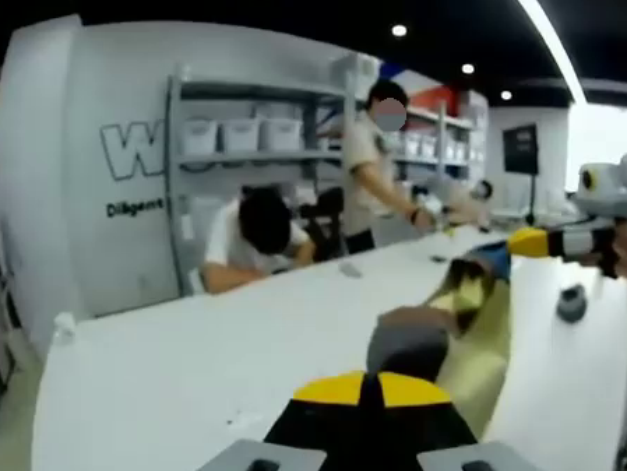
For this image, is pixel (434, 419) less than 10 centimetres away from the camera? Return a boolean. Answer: true
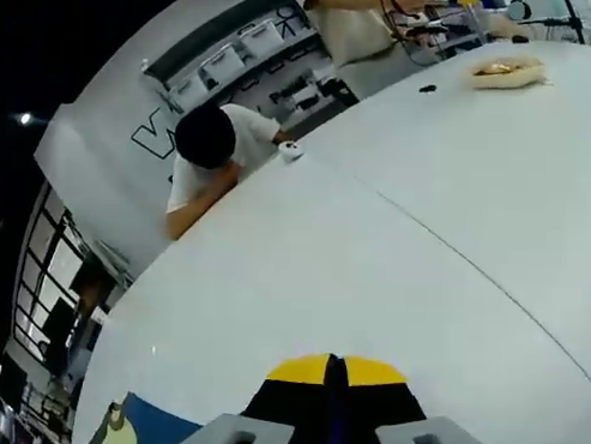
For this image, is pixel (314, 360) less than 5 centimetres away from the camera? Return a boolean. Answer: false
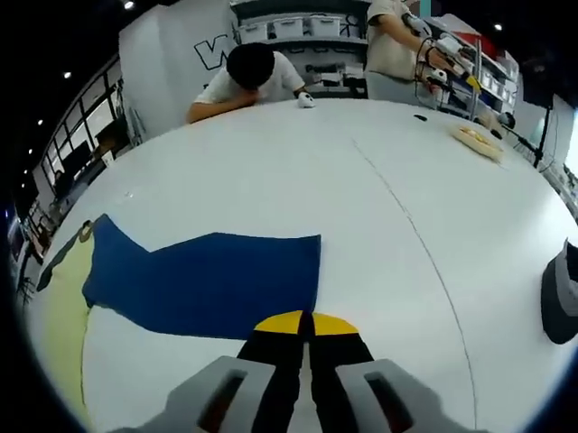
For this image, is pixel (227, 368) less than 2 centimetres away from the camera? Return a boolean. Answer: false
